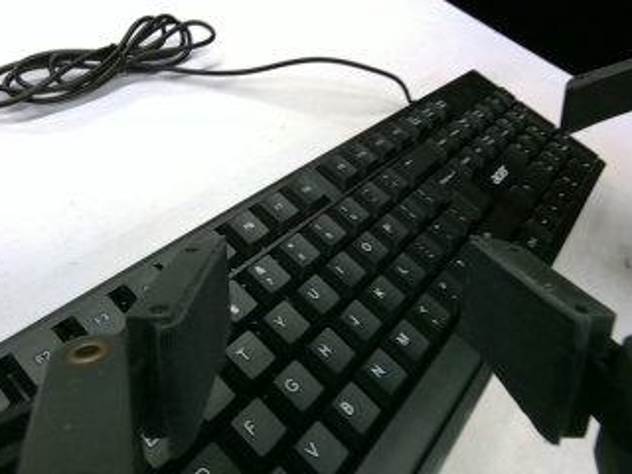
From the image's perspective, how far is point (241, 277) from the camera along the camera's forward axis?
0.552 feet

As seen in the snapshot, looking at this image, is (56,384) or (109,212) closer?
(56,384)

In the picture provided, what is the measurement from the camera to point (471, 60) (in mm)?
410

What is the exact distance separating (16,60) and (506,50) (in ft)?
1.451

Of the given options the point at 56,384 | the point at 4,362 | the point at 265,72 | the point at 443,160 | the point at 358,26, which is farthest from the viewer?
the point at 358,26

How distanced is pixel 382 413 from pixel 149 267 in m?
0.099

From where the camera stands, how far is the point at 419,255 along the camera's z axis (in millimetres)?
201

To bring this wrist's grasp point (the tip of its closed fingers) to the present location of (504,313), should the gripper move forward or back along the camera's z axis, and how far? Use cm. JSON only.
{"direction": "back", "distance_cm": 2.8}

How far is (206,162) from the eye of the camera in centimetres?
22.9

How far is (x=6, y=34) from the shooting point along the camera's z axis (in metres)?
0.249

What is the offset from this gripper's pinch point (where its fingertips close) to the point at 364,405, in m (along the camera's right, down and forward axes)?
(0.008, 0.051, 0.035)

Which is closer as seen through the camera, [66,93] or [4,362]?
[4,362]

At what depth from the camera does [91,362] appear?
6.2cm

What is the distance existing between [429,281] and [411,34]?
11.88 inches

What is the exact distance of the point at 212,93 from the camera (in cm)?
26.8

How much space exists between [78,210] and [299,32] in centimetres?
23.9

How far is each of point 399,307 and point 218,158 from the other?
0.413 feet

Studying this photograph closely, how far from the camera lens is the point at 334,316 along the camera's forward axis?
172mm

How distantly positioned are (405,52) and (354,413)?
33.0cm

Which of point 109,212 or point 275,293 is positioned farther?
point 109,212

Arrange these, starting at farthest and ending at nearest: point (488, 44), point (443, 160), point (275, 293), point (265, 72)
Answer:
point (488, 44) → point (265, 72) → point (443, 160) → point (275, 293)

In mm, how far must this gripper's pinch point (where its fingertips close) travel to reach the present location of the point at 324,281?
67

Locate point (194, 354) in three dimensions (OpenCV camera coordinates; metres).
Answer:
(-0.022, 0.021, 0.077)

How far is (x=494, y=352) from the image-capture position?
0.089 meters

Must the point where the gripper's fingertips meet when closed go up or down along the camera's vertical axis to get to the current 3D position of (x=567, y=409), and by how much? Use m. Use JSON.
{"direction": "down", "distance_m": 0.021}

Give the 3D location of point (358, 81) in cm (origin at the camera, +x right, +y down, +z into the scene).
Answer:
(3.2, -11.8, 32.6)

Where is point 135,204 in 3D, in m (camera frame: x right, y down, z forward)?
(-0.085, -0.015, 0.200)
